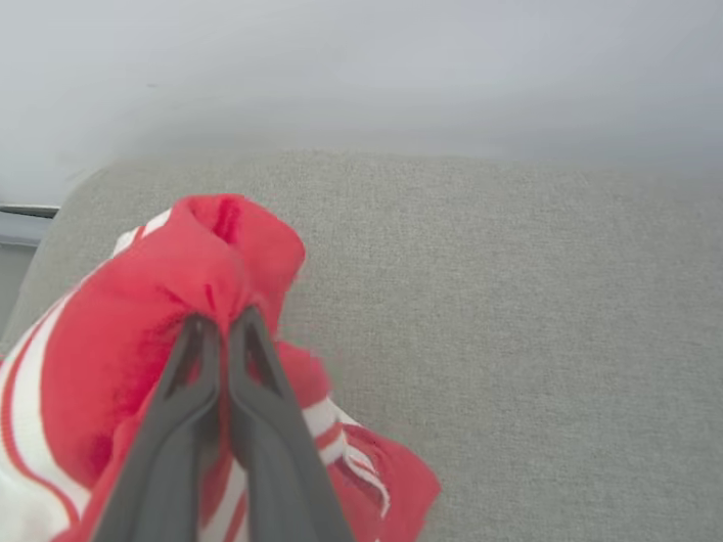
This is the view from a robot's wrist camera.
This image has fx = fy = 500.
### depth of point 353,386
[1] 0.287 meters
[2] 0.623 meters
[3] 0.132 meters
1

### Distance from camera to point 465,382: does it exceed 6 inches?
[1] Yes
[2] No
1

